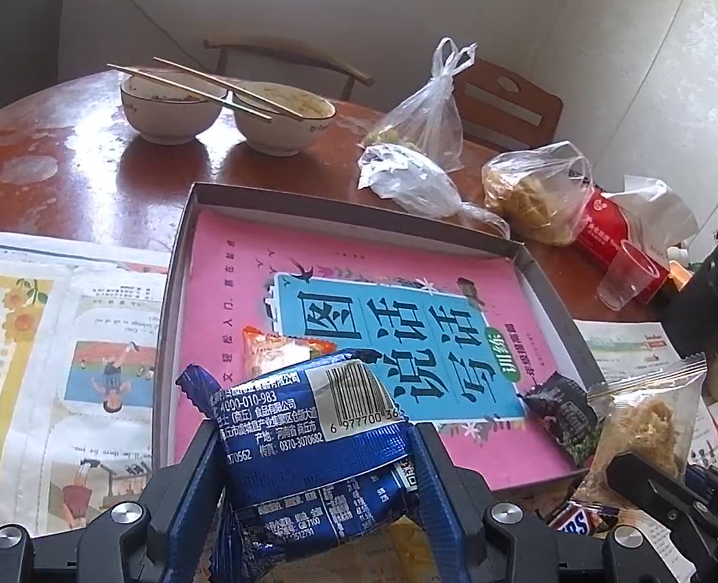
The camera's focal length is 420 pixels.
Which is the closer of the two, the spot at <5, 182> or the spot at <263, 475>?
the spot at <263, 475>
Depth estimate for the spot at <578, 310>, please.
17.2 inches
Find the real distance, not the image one, between the spot at <449, 82> and the spot at <578, 310>.
12.2 inches
